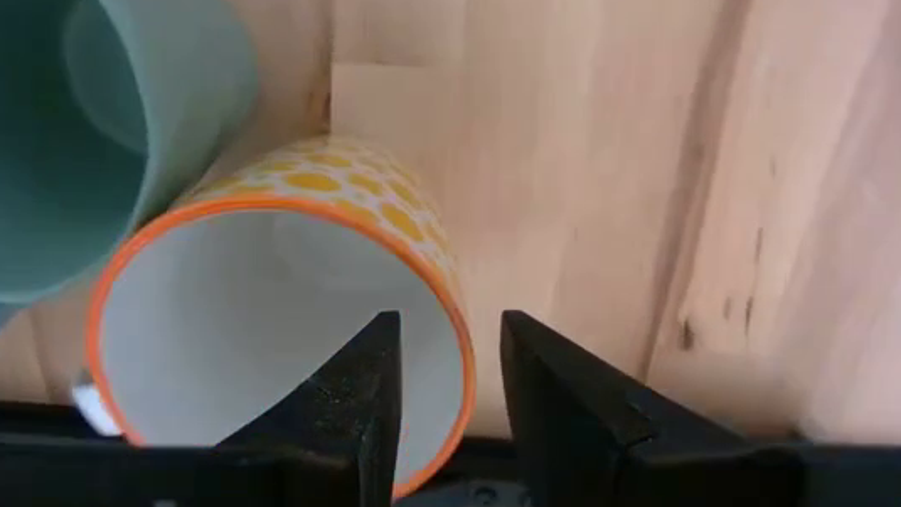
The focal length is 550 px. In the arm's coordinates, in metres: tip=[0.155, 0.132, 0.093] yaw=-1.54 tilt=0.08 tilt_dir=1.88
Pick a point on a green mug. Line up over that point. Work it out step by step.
Green mug: at (56, 100)
Spot straight below the gripper: (456, 323)
Gap right in the image ≈ -0.136 m
Gap up in the image ≈ 0.031 m
Image right, in the arm's axes = (cos(yaw), sin(yaw)) = (cos(-1.54), sin(-1.54)) = (0.031, -1.000)
Image up, in the arm's axes = (-sin(yaw), cos(yaw)) = (1.000, 0.031)
Move = gap right × image right + gap up × image up = -0.136 × (0.031, -1.000) + 0.031 × (1.000, 0.031) = (0.027, 0.137) m
Goal = tip + move = (0.155, 0.132) + (0.027, 0.137) = (0.182, 0.269) m
Length of the move = √(0.027² + 0.137²) = 0.140 m
Lined up before the move (within 0.02 m)? 0.140 ≥ 0.02, so no
